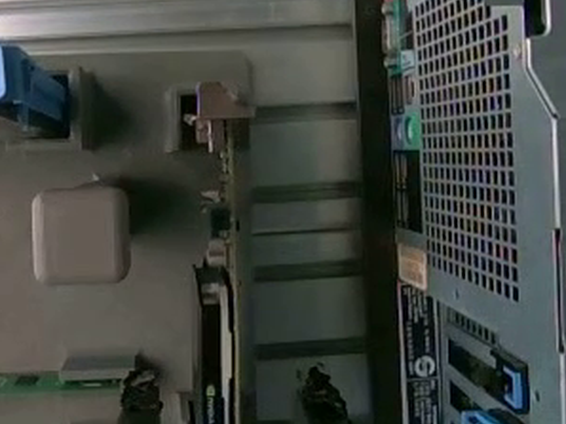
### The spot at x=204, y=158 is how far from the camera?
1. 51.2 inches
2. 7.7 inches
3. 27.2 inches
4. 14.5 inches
4.

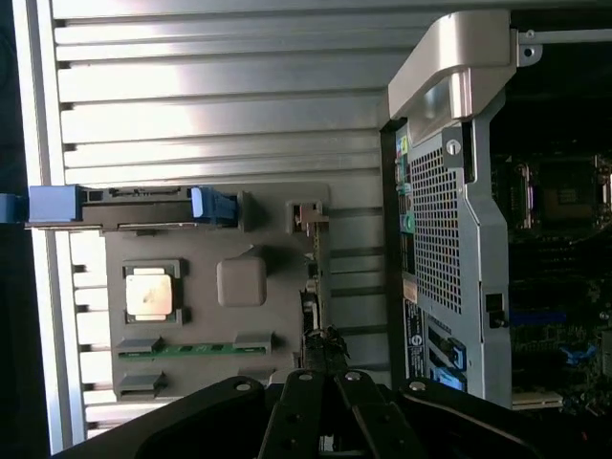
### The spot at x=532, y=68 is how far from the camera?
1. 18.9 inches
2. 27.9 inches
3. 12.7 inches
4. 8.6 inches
4.

